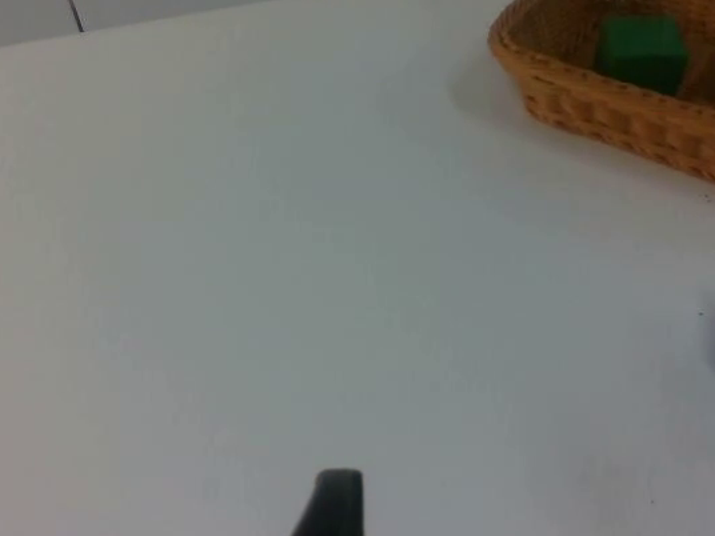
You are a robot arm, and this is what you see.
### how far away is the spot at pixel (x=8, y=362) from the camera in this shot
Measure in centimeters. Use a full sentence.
The camera is separated from the spot at pixel (x=8, y=362) by 48.9 cm.

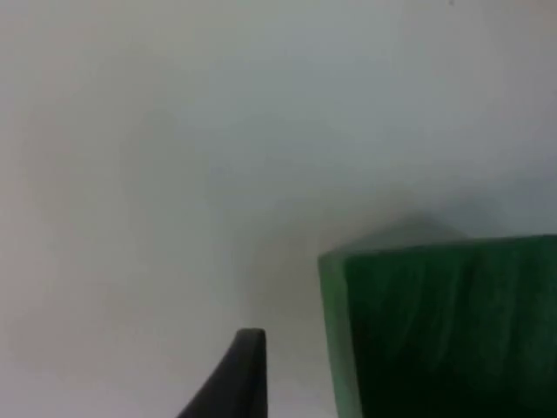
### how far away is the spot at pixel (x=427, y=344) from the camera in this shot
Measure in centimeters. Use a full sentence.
The camera is separated from the spot at pixel (x=427, y=344) by 11.3 cm.

